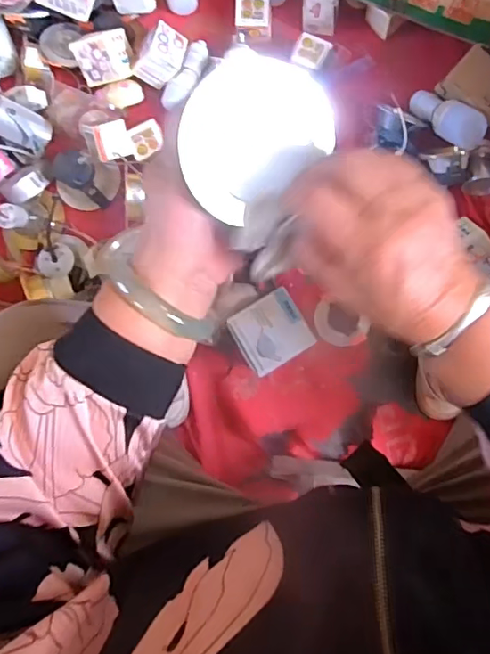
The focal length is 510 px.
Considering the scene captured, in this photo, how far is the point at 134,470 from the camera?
34.7 centimetres

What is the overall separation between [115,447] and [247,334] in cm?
44.4

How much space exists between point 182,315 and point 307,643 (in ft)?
0.586

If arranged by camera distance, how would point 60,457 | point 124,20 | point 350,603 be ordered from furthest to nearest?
point 124,20 > point 60,457 > point 350,603

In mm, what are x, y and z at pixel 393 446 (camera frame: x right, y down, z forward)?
(238, 182, 802)

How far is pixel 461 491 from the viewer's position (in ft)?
1.309

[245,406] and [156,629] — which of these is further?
[245,406]

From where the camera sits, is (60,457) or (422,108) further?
(422,108)

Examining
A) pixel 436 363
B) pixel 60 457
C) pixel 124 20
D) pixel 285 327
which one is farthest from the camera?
pixel 124 20

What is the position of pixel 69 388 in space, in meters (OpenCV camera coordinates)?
(-0.093, 0.030, 0.314)

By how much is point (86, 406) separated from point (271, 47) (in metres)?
0.779

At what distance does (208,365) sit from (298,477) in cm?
21.8

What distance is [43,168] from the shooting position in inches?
33.28

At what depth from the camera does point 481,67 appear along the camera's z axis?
69.5 centimetres

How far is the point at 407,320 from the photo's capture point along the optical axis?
0.264 metres

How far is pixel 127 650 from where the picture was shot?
0.849 ft

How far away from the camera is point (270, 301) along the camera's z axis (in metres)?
0.760

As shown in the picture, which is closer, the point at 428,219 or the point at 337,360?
the point at 428,219

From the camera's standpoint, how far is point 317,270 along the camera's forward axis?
0.284 m

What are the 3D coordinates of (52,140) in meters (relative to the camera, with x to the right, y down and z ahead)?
(-0.292, -0.301, 0.845)

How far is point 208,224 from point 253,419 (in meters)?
0.585

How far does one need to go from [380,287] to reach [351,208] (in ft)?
0.141

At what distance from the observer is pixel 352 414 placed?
2.707 feet
